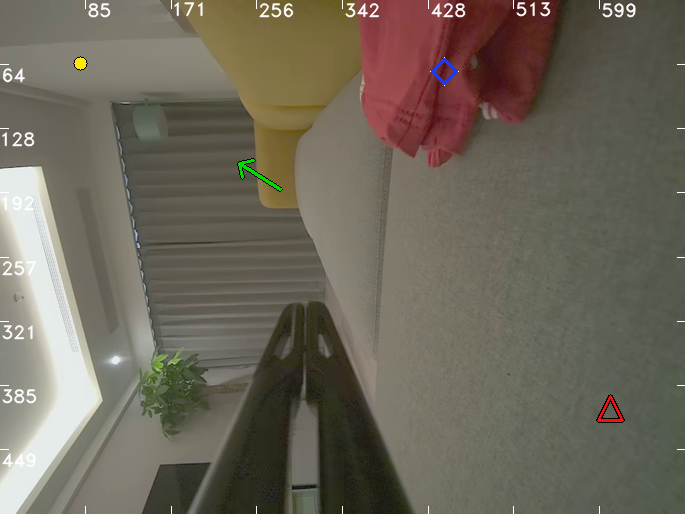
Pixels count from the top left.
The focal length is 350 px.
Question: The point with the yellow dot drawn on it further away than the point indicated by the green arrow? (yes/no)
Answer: No.

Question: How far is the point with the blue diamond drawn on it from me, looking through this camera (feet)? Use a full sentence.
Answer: From the viewpoint of this photo, the point with the blue diamond drawn on it is 0.5 ft away.

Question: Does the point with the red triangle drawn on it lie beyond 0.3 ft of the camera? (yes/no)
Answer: Yes.

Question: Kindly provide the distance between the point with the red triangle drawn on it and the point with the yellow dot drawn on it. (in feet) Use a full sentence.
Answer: The distance separating the point with the red triangle drawn on it and the point with the yellow dot drawn on it is roughly 8.3 ft.

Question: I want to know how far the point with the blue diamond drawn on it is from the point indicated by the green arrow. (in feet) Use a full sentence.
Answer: distance from the point with the blue diamond drawn on it to the point indicated by the green arrow is roughly 12.0 ft

